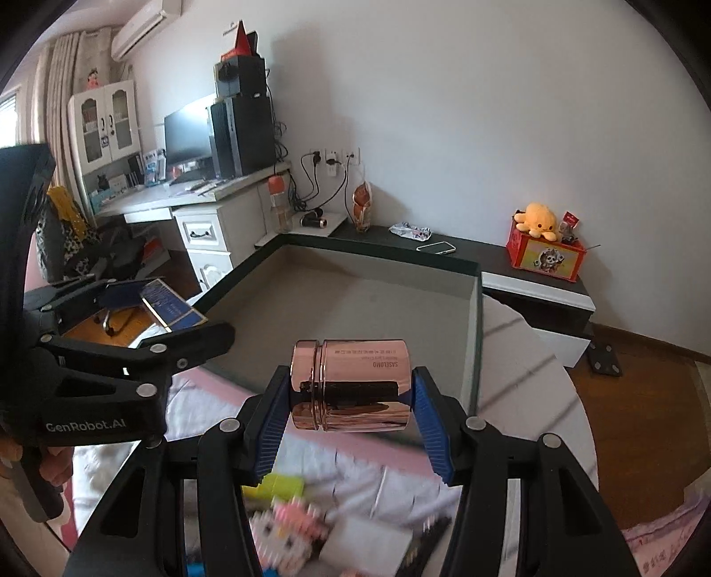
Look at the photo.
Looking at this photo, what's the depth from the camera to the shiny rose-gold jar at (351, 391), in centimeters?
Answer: 10.1 cm
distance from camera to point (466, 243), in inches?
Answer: 44.3 in
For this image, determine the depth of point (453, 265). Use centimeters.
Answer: 30.9 cm
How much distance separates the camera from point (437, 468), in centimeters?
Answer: 6.8 cm
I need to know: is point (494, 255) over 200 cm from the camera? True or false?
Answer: false
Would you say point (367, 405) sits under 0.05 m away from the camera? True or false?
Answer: false
